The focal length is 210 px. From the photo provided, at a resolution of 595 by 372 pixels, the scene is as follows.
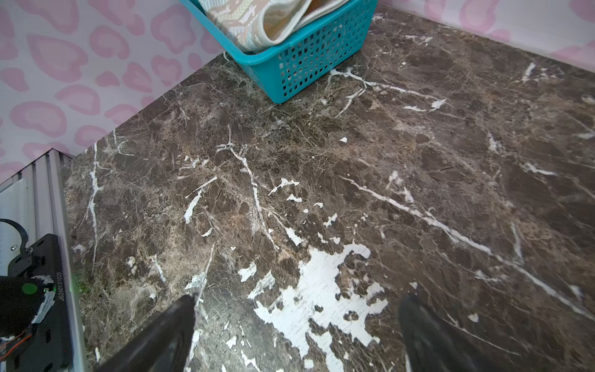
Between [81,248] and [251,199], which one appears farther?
[81,248]

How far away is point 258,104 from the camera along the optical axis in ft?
1.234

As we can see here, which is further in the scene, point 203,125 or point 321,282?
point 203,125

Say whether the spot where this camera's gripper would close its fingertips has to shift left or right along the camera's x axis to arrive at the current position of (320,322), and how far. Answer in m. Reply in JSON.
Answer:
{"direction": "right", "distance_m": 0.027}

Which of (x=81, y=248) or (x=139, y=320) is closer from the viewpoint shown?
(x=139, y=320)

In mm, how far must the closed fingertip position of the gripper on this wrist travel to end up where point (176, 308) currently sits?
48

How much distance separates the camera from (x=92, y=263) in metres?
0.302

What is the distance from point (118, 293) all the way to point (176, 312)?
282 mm

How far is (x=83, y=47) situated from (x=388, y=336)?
25.28 inches

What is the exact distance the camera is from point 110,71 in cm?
43.1

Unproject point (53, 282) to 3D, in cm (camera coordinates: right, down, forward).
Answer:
(-33.3, 12.4, 28.6)

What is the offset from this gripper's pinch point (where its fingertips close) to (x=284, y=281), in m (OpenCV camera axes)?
(-0.012, 0.052, 0.144)

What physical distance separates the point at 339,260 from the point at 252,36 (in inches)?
10.92

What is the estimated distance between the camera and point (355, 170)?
0.281 meters

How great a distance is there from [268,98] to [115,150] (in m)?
0.311

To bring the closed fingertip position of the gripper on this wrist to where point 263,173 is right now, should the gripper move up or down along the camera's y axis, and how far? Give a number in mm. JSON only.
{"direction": "up", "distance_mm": 68}

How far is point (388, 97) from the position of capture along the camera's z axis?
323 millimetres

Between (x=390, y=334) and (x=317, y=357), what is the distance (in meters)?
0.073

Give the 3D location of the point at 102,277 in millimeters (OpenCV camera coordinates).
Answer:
(-269, 119, 289)

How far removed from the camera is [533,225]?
214 mm

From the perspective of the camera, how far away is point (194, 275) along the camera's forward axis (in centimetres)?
26.3

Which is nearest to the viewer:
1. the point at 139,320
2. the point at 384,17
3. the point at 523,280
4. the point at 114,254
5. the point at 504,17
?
the point at 523,280

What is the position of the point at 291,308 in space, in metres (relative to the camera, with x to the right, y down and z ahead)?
(-0.004, 0.124, 0.225)

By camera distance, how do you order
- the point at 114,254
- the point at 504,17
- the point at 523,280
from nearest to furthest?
the point at 523,280
the point at 114,254
the point at 504,17

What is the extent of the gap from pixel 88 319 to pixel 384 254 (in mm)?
375

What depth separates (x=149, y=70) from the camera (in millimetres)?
470

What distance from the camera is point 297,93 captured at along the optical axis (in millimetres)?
367
